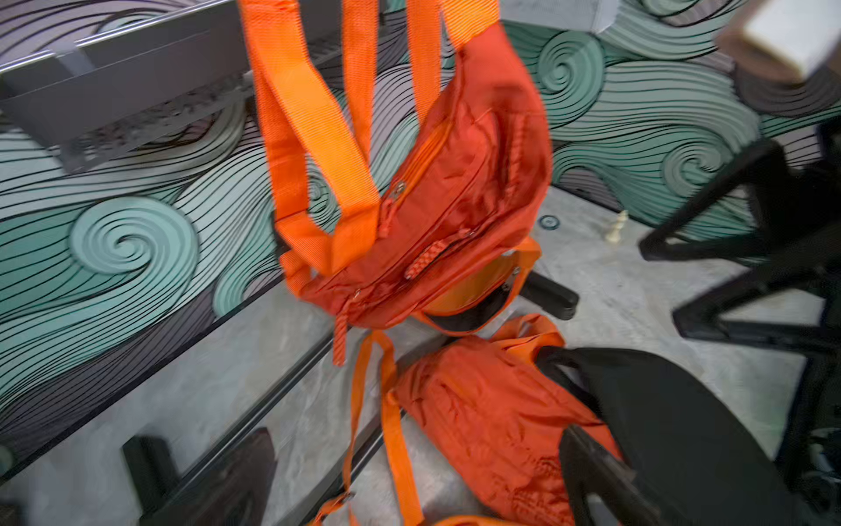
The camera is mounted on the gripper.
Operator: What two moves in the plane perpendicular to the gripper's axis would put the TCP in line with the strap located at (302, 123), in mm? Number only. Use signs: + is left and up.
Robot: (+77, +80)
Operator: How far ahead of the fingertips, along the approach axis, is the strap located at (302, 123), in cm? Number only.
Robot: 16.0
